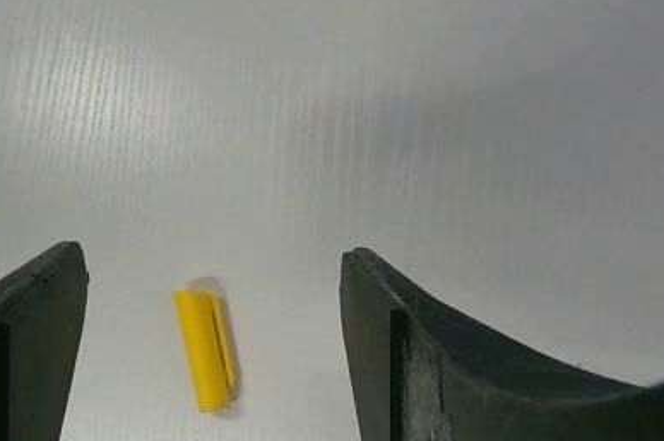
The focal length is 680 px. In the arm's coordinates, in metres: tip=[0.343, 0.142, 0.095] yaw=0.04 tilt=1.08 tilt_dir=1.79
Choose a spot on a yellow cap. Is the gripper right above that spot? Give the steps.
Yellow cap: pixel (197, 308)
Going straight down, the gripper lands at: (310, 265)
Offset right in the image ≈ -0.038 m
Offset up in the image ≈ -0.015 m
Image right, in the arm's axes = (cos(yaw), sin(yaw)) = (cos(0.04), sin(0.04)) = (0.999, 0.040)
Image up, in the arm's axes = (-sin(yaw), cos(yaw)) = (-0.040, 0.999)
Move = offset right × image right + offset up × image up = -0.038 × (0.999, 0.040) + (-0.015) × (-0.040, 0.999) = (-0.037, -0.017) m
New position = tip + move = (0.343, 0.142) + (-0.037, -0.017) = (0.306, 0.125) m
Length of the move = √((-0.037)² + (-0.017)²) = 0.041 m
Lined up (within 0.02 m)? 0.041 ≥ 0.02, so no
